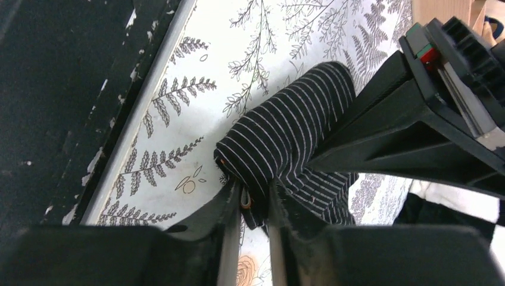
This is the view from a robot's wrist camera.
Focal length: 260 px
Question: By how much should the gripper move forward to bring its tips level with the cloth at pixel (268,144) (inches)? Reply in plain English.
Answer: The axial distance from the jaws to the cloth at pixel (268,144) is 0.3 in.

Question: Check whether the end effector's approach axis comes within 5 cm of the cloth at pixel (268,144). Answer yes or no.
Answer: yes

